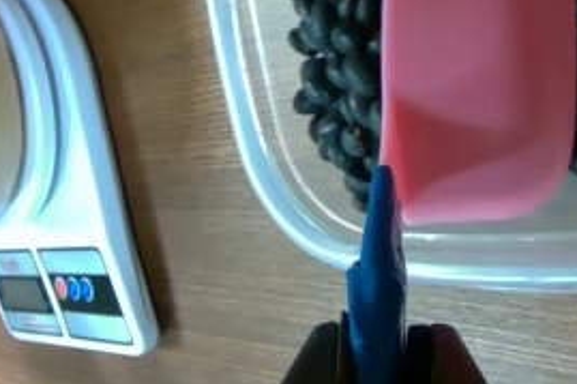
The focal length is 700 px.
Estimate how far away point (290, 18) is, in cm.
20.1
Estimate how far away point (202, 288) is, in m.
0.340
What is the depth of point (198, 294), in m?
0.342
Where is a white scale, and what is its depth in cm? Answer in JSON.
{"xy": [56, 245], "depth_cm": 37.2}
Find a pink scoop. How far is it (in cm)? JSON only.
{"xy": [479, 5], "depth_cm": 13.3}
